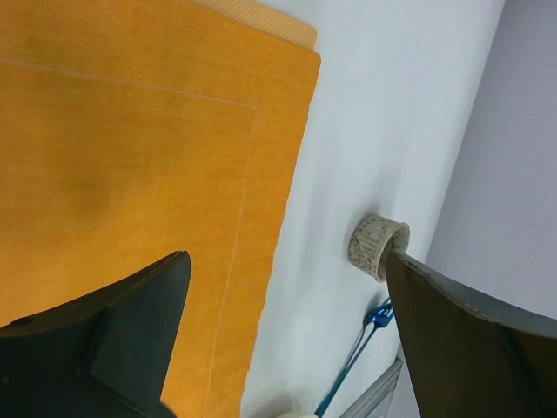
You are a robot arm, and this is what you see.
How far is pixel (234, 140) located from pixel (502, 327)? Answer in inches. Digits only.
6.9

Please determine whether pixel (427, 50) is closer to the camera than pixel (466, 201).
yes

Estimate depth: pixel (234, 140). Answer in inches. Digits only.
8.3

Q: distance between pixel (210, 264) and pixel (8, 130)? Answer in inches. Digits only.
5.3

For this image, determine the depth of pixel (8, 130). Answer in inches. Digits only.
5.1

Let me know the depth of pixel (192, 357). Answer in inches. Digits only.
10.0

Which is nearer in depth, pixel (502, 327) or pixel (210, 264)?
pixel (502, 327)

